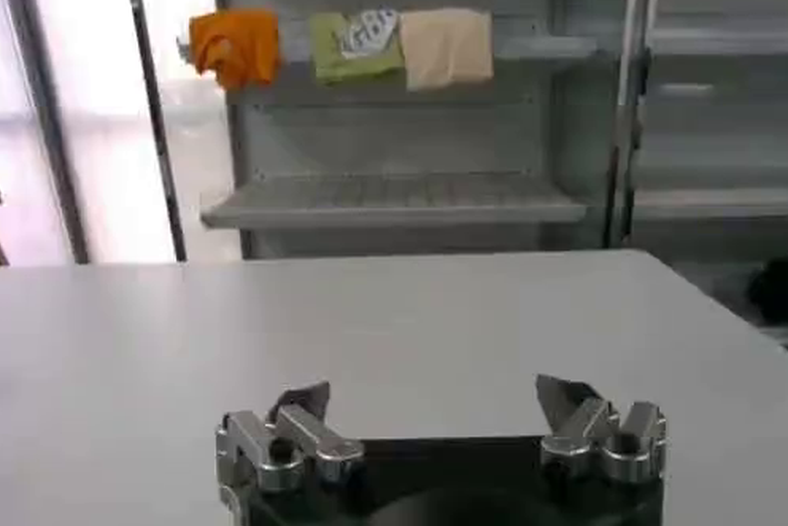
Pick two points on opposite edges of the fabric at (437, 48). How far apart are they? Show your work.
Real span: about 18.9 cm
Edge pixels: (403, 52), (492, 44)
Span in the image = sqrt((492 - 403)^2 + (52 - 44)^2) = 89 px
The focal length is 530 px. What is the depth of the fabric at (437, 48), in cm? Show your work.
Distance from the camera = focal length * real span / span in the image = 530 * 18.9 / 89 = 112.6 cm
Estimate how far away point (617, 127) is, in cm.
107.8
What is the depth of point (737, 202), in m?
1.262
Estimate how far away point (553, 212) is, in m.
1.244
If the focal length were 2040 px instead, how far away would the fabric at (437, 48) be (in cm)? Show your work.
Distance from the camera = focal length * real span / span in the image = 2040 * 18.9 / 89 = 433.2 cm
